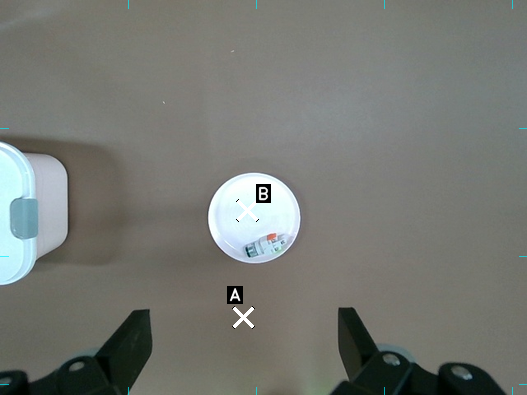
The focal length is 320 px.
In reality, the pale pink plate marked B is 7.3 inches wide.
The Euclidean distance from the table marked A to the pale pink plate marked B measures 9.3 inches.
